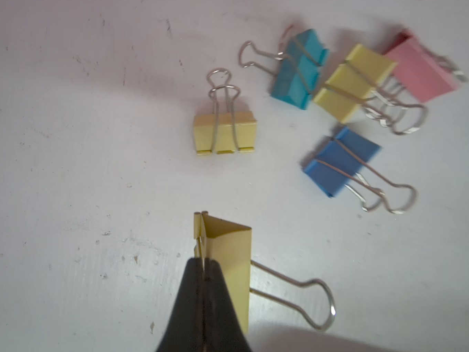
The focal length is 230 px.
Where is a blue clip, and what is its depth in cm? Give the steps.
Location: (305, 57)
Edges: (283, 59), (319, 74)
Span in pixels = √((319 - 283)² + (74 - 59)²) = 39 px
Physical span ≈ 3.3 cm
Distance = focal length × physical span / span in pixels = 230 × 3.3 / 39 = 19.5 cm
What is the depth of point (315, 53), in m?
0.187
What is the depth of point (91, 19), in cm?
20.8
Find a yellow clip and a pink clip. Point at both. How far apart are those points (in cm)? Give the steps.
Yellow clip: pixel (367, 67), depth ≈ 17.4 cm
Pink clip: pixel (426, 80), depth ≈ 18.2 cm
Offset across the image ≈ 5.4 cm
Depth offset = 18.2 - 17.4 = 0.8 cm
Total distance = √(offset across the image² + depth offset²) = √(5.4² + 0.8²) = 5.5 cm
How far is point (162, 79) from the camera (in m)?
0.207
